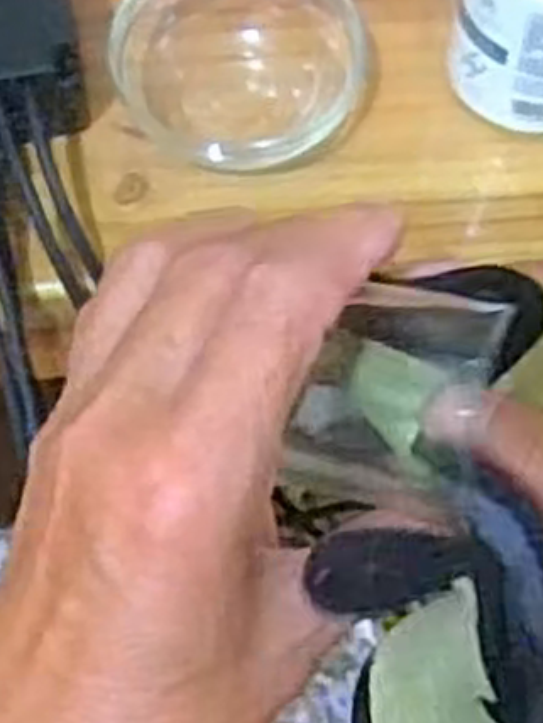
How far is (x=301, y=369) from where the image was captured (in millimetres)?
258

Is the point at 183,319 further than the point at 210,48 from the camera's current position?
No

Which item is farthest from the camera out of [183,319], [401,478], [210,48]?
[210,48]

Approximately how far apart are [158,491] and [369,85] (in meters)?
0.269

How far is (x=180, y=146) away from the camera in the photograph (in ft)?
1.533

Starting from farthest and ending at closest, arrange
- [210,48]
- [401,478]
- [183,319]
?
[210,48] → [401,478] → [183,319]

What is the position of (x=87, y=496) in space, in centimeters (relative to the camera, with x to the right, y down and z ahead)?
(-3.6, 2.6, 25.9)

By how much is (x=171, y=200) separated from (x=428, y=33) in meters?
0.120

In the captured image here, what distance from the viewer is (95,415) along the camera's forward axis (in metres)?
0.264

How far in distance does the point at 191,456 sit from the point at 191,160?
0.236 metres

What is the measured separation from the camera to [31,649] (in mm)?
267

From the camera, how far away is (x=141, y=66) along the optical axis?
47.5 cm

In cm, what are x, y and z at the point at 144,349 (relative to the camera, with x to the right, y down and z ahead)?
(-2.7, -0.3, 27.2)

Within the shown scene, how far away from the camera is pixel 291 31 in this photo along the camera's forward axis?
1.567 ft

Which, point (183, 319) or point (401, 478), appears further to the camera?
point (401, 478)

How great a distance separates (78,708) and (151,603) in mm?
26

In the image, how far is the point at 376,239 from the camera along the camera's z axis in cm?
27.5

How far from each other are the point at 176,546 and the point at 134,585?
11 mm

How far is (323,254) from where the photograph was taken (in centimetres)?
27.0

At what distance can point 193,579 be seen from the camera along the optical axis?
0.256 metres

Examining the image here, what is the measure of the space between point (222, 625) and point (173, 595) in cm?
1.4

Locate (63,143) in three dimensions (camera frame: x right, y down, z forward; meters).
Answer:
(-0.076, -0.080, 0.468)
